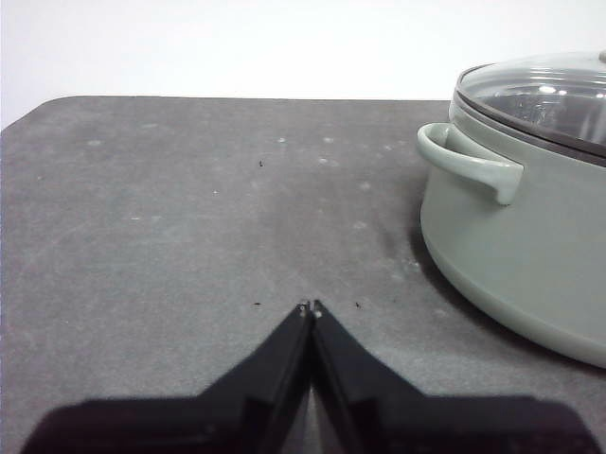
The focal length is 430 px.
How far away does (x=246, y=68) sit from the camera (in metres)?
0.737

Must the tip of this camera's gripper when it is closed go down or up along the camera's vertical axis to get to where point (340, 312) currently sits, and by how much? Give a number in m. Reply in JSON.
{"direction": "down", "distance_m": 0.034}

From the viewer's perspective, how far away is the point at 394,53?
2.475 feet

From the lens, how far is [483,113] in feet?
0.844

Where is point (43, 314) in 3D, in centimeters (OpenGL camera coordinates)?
(-18.2, -5.9, -29.5)

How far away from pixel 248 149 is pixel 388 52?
1.179 ft

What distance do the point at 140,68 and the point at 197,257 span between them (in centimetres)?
49.9

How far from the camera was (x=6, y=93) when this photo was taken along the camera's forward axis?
705 mm

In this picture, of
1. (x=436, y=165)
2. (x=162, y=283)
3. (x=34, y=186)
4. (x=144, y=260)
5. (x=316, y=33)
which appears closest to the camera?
(x=436, y=165)

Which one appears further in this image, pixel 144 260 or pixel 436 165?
pixel 144 260

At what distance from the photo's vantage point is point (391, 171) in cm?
50.9

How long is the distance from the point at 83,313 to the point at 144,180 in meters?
0.205

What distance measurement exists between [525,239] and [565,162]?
48mm

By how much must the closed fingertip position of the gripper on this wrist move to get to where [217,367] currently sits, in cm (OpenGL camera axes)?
(-5.6, -5.9, -13.0)

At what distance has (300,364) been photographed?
0.347 feet

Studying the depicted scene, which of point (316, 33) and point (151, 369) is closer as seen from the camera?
point (151, 369)

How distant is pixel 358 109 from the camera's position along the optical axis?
71.1cm

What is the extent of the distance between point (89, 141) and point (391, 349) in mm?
474

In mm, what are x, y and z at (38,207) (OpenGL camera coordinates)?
(-259, 19, -413)

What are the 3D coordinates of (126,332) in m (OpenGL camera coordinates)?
(-0.121, -0.069, -0.284)

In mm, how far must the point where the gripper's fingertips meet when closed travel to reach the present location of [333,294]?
191

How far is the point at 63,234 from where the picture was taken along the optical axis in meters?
0.377

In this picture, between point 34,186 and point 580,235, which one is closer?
point 580,235

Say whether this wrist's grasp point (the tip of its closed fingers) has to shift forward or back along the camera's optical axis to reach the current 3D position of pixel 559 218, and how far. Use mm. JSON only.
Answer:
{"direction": "forward", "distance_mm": 93}

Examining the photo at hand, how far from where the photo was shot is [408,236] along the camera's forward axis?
0.391 meters

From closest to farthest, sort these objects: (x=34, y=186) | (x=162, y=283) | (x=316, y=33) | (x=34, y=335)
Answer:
(x=34, y=335)
(x=162, y=283)
(x=34, y=186)
(x=316, y=33)

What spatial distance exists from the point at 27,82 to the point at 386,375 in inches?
32.40
